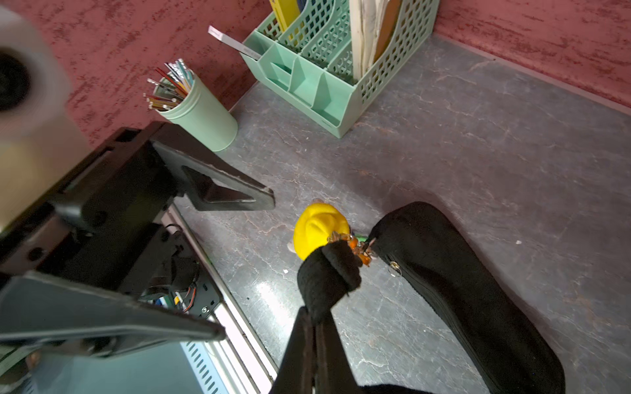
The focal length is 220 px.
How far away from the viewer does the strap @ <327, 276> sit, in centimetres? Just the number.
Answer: 9.0
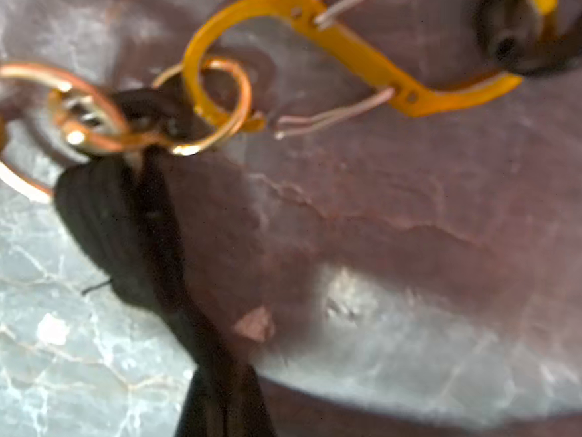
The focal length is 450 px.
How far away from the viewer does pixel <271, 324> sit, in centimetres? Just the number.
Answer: 10.3
